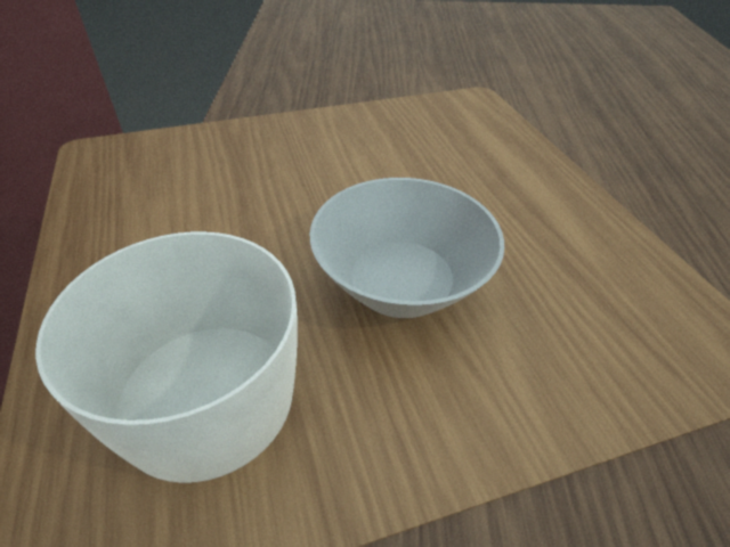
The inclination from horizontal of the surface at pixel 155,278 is 85°.
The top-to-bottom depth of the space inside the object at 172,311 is 0.071 m.
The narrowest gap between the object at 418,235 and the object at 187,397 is 0.031 m.
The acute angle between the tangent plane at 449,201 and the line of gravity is 28°.
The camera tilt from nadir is 45°.
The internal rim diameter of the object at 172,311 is 0.108 m.
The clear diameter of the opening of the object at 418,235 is 0.116 m.
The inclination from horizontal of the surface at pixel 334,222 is 60°.
